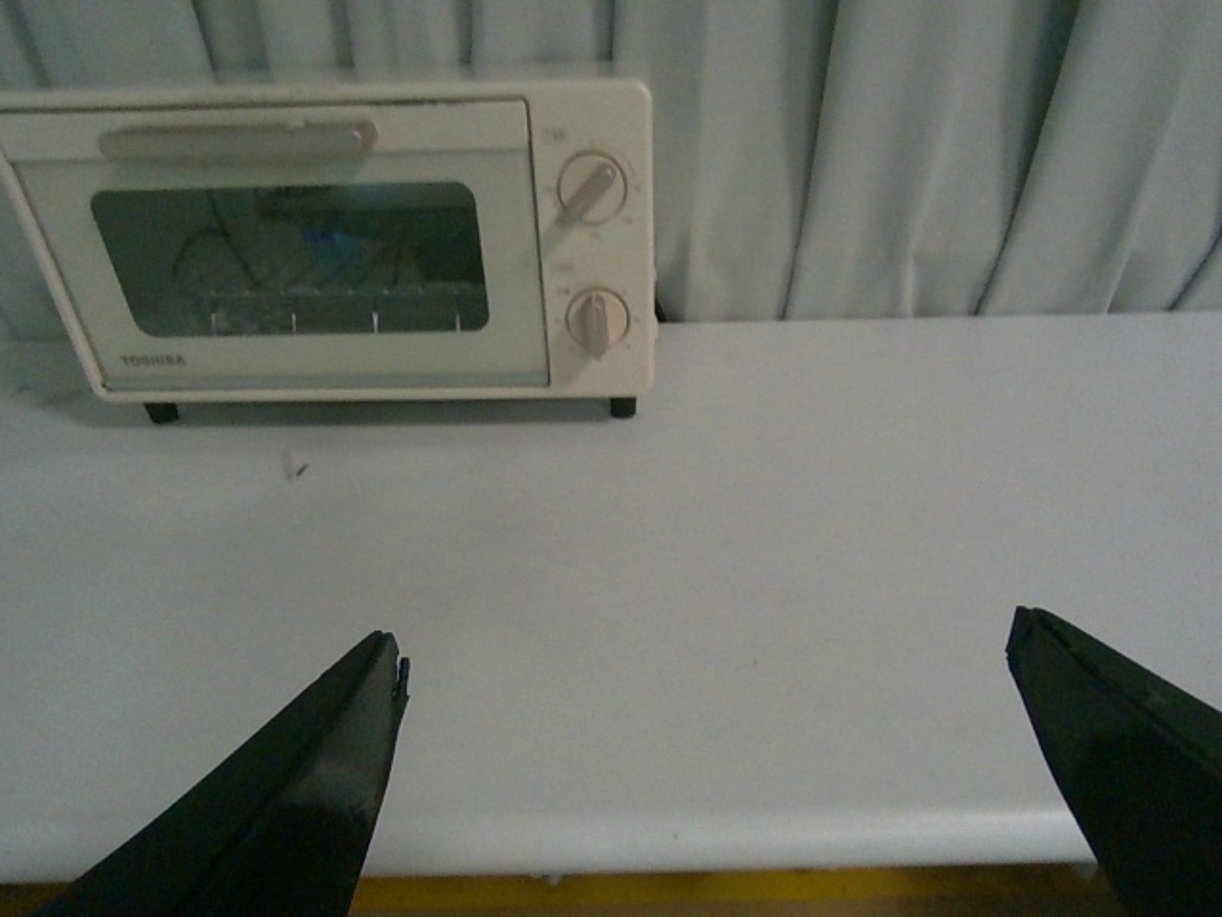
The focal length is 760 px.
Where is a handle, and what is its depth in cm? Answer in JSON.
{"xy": [277, 142], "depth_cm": 42.5}
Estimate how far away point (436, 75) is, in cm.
46.5
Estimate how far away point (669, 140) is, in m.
0.537
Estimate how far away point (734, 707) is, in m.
0.327
